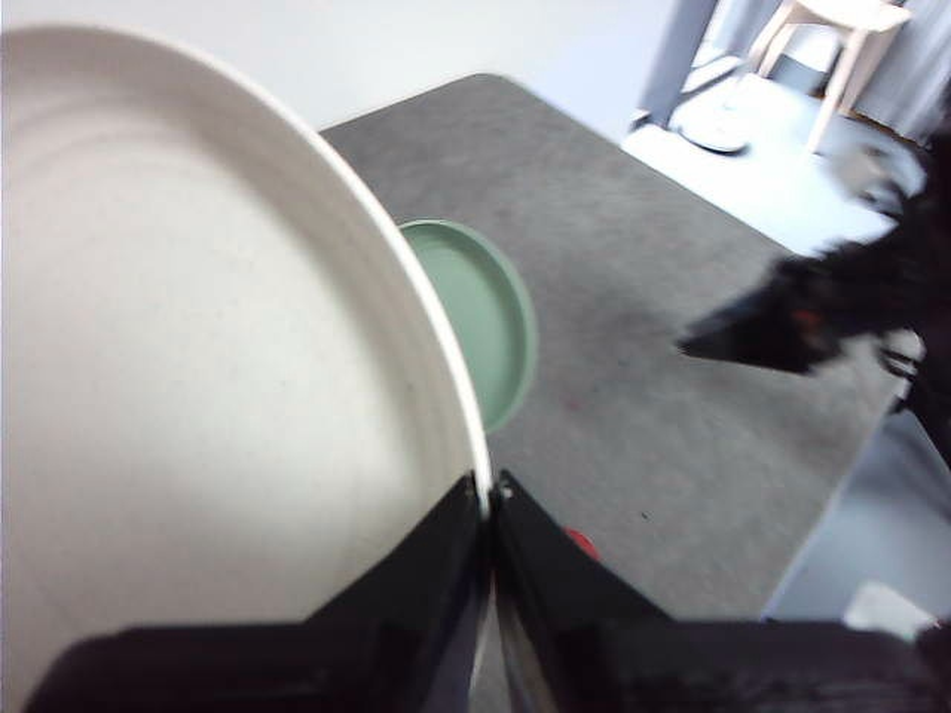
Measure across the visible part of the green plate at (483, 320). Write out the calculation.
Actual size ≈ 16.2 cm
Edges: (447, 221), (522, 398)
Apparent size = √((522 − 447)² + (398 − 221)²) = 192 px
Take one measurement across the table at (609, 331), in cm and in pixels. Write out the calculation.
Actual size ≈ 78.0 cm
Edges: (365, 115), (819, 517)
Apparent size = √((819 − 365)² + (517 − 115)²) = 606 px
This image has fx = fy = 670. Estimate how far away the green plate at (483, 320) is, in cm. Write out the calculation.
Depth = focal length × actual size / apparent size = 670 × 16.2 / 192 = 56.5 cm
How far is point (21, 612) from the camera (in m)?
0.172
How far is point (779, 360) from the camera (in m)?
0.527
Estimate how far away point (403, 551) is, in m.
0.097
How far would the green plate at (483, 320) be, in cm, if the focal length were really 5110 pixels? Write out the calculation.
Depth = focal length × actual size / apparent size = 5110 × 16.2 / 192 = 431.2 cm
